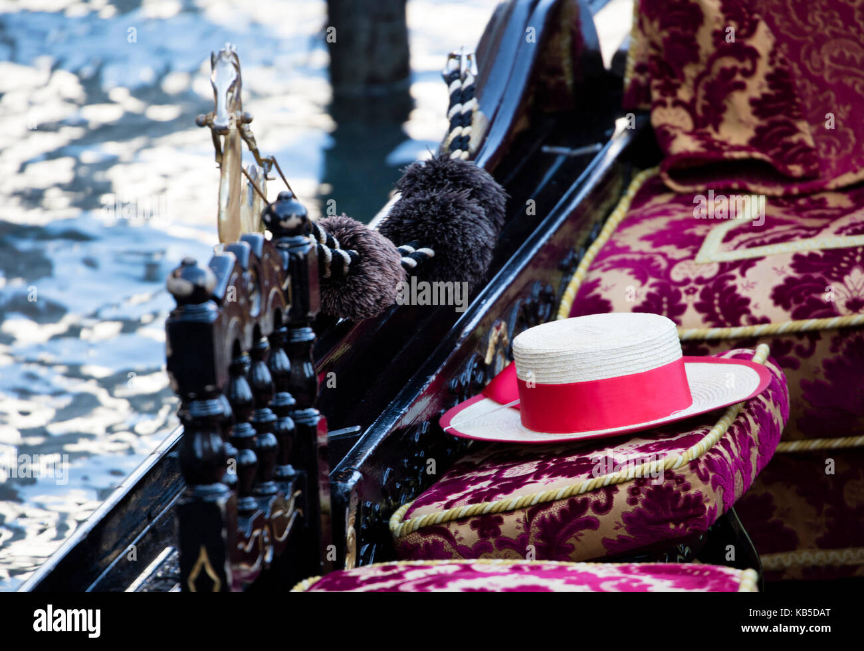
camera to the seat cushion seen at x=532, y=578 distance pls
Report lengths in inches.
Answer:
57.7 in
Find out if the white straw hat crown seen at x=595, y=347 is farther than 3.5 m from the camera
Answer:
no
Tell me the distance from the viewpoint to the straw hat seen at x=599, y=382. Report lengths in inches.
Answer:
67.6 in
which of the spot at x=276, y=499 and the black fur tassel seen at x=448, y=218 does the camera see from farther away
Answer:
the black fur tassel seen at x=448, y=218
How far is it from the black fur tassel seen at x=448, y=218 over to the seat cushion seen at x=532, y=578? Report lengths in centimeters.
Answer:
57.2 cm
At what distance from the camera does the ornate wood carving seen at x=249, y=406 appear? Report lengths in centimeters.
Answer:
138.4 cm
